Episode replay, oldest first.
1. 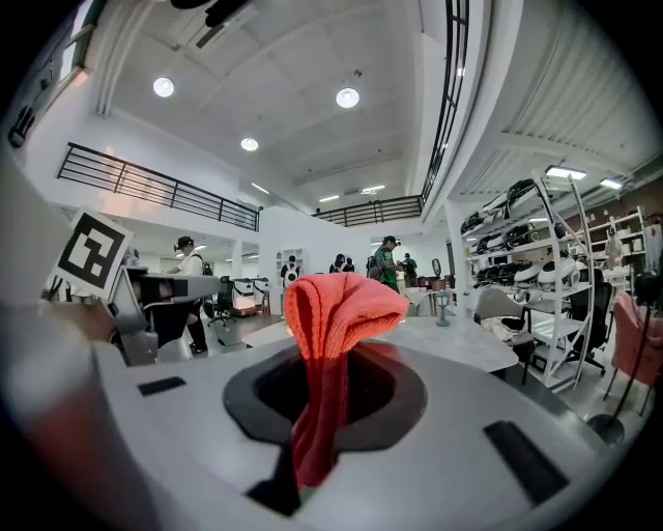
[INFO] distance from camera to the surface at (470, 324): 0.62 m.
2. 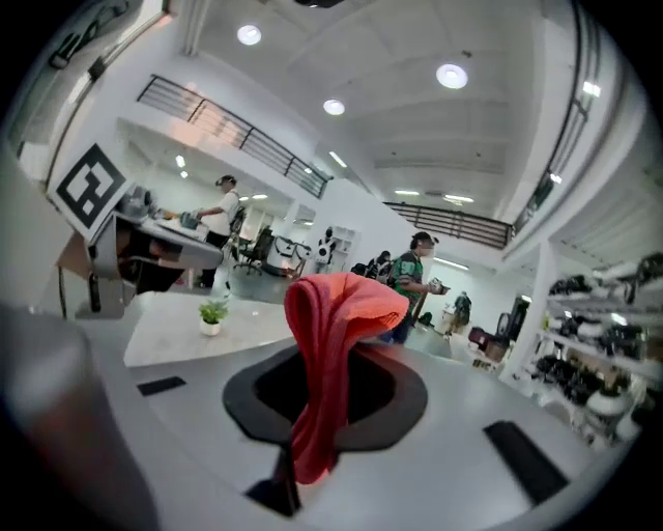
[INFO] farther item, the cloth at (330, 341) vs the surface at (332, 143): The surface at (332, 143).
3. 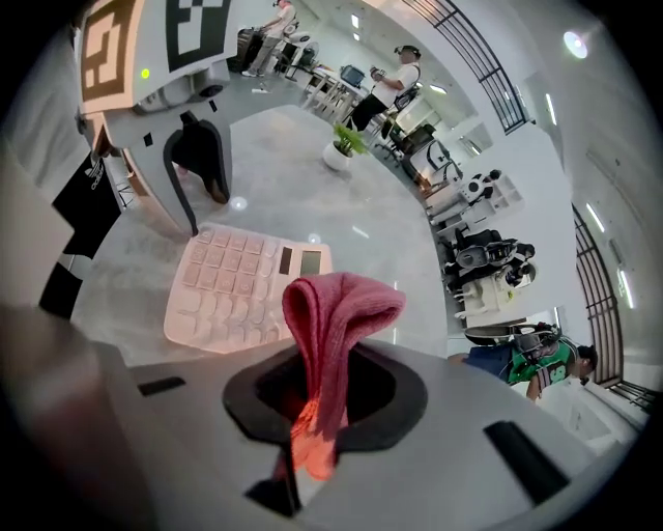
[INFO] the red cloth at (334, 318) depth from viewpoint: 0.07 m.
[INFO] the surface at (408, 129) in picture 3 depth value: 3.32 m.
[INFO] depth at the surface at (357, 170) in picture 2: 6.31 m.
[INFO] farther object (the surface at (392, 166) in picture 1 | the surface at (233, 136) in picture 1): The surface at (392, 166) in picture 1.
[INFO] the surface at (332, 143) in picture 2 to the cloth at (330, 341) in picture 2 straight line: 6.69 m.
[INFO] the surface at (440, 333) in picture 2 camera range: 3.94 m.
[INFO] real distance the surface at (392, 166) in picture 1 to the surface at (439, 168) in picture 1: 3.69 m.
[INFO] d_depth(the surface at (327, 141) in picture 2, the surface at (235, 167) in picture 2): 1.86 m.
